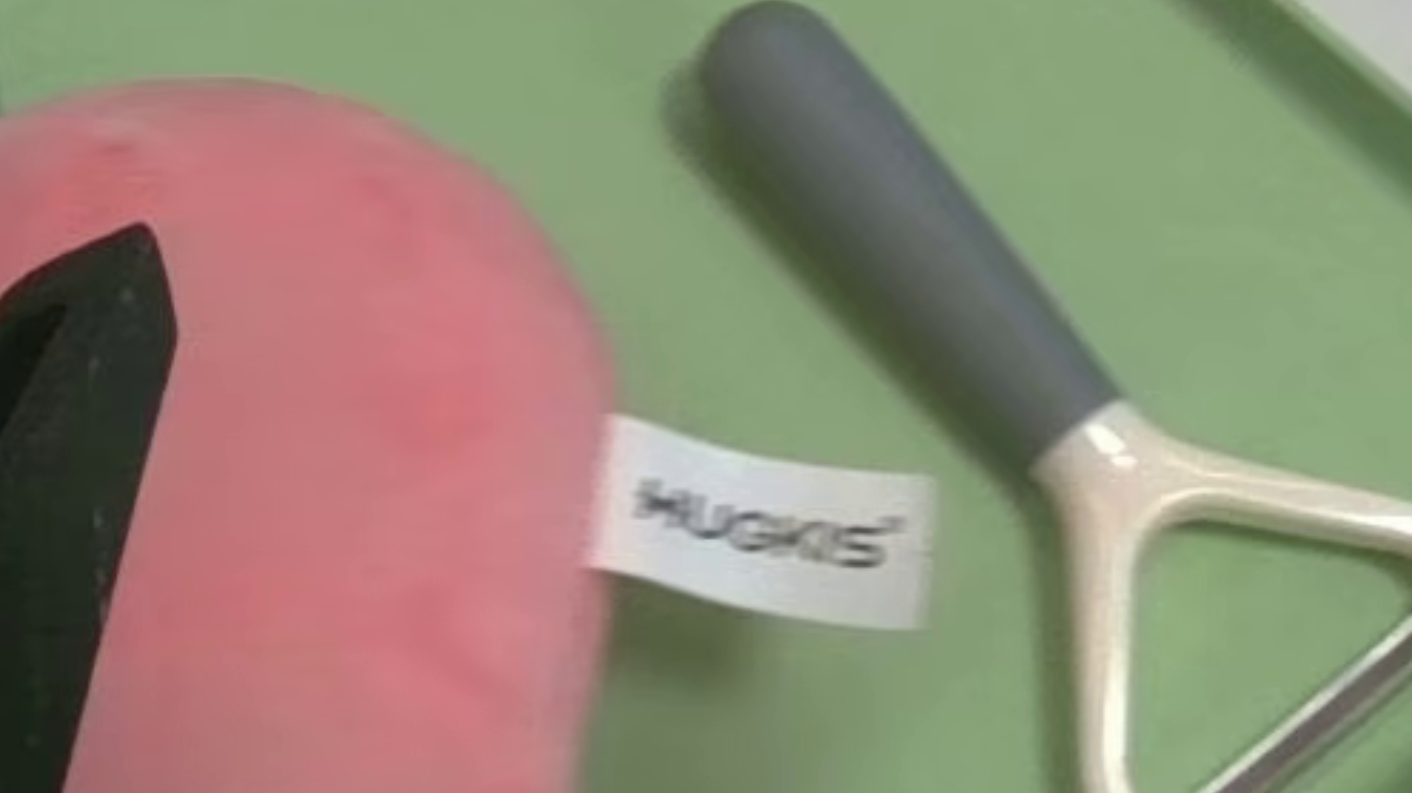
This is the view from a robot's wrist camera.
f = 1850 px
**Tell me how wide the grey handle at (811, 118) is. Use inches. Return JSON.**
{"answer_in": 0.9}

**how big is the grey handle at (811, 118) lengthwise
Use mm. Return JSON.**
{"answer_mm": 83}

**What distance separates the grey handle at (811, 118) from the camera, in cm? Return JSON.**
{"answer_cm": 28.1}

